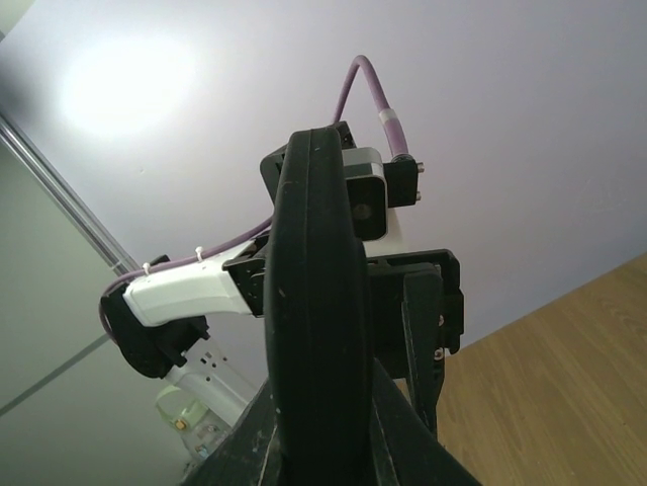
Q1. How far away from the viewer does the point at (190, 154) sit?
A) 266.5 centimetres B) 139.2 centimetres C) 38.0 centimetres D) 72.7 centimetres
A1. D) 72.7 centimetres

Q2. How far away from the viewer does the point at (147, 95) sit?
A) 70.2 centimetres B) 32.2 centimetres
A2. A) 70.2 centimetres

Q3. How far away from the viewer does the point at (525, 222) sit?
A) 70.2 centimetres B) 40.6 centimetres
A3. A) 70.2 centimetres

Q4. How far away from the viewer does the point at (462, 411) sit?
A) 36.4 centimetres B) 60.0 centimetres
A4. B) 60.0 centimetres

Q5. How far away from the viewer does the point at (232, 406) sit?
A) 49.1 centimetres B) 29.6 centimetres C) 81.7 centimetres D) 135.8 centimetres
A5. A) 49.1 centimetres

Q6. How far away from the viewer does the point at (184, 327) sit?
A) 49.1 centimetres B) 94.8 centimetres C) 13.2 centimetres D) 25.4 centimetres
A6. A) 49.1 centimetres

